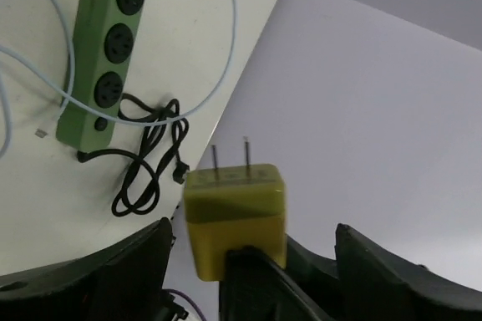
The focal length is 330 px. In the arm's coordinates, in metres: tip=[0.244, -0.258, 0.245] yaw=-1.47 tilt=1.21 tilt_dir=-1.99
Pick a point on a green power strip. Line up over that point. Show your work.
Green power strip: at (92, 71)
Where the gripper would land: (253, 229)
Error right in the image ≈ 0.076 m, after correcting for the viewing angle (in raw pixels, the point is left of the landing spot)
Error up in the image ≈ -0.114 m, after correcting for the viewing angle (in raw pixels, the point is above the landing spot)
Image right, in the arm's axes = (cos(yaw), sin(yaw)) = (cos(-1.47), sin(-1.47)) = (0.101, -0.995)
Image up, in the arm's axes = (-sin(yaw), cos(yaw)) = (0.995, 0.101)
Move = error right × image right + error up × image up = 0.076 × (0.101, -0.995) + (-0.114) × (0.995, 0.101) = (-0.106, -0.087) m
New position = tip + move = (0.244, -0.258) + (-0.106, -0.087) = (0.138, -0.345) m
Length of the move = √((-0.106)² + (-0.087)²) = 0.137 m
Already lined up (within 0.02 m)? 0.137 ≥ 0.02, so no
